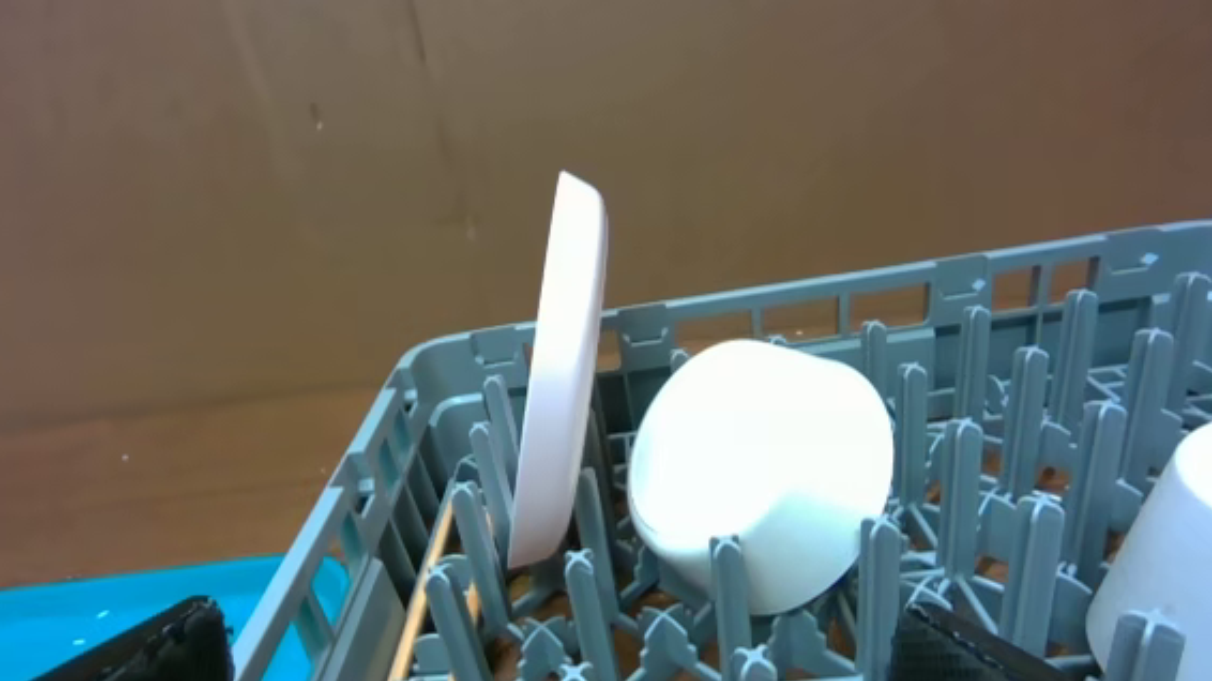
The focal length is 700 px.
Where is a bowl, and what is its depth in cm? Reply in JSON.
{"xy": [761, 463], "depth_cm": 26.2}
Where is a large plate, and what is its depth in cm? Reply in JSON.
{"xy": [562, 367], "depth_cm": 24.7}
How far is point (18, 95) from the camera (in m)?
0.58
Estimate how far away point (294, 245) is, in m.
0.62
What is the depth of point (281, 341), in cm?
66.0
